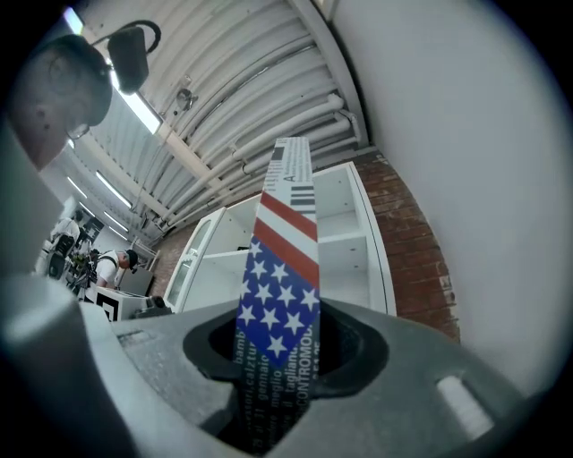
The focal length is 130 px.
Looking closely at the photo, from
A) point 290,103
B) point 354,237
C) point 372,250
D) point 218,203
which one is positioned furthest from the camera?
point 218,203

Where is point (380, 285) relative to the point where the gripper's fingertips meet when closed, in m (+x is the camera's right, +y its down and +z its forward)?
(0.180, 0.054, 0.104)

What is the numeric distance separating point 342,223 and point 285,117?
1.25 metres

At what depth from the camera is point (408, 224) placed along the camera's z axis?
50.6cm

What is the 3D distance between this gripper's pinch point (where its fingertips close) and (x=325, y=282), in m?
0.44

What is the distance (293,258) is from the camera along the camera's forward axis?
0.08 meters

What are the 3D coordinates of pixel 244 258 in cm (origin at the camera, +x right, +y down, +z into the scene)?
(-15.7, 11.2, 48.8)

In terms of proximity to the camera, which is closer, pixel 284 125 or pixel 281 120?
pixel 284 125

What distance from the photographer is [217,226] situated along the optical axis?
71.4 centimetres

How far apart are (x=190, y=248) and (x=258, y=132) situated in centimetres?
134.8

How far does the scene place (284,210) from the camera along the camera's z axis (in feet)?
0.32

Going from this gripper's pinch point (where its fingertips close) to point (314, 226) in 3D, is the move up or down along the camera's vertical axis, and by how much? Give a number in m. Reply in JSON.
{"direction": "up", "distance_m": 0.054}

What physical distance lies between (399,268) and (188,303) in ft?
2.97

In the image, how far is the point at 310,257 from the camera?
83 millimetres

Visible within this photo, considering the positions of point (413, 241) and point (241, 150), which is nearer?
point (413, 241)

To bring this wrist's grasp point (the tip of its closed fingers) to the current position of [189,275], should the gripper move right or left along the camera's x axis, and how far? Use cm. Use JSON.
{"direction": "left", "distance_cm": 45.0}

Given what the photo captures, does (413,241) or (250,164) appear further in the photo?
(250,164)

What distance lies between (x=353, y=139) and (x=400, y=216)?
0.71 m

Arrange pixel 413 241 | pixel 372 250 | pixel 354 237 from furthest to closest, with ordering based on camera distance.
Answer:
pixel 413 241
pixel 354 237
pixel 372 250

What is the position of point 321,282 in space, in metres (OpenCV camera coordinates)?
(0.136, 0.211, 0.499)

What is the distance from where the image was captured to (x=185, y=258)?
67.8cm

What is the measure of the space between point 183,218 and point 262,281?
2.78 meters

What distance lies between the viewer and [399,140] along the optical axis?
530 mm

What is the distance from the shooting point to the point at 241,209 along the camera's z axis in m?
0.75

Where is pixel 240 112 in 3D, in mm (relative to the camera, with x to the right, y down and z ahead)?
(-491, -1229, 1131)

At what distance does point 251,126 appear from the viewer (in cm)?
123.4

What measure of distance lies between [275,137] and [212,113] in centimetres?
94.4
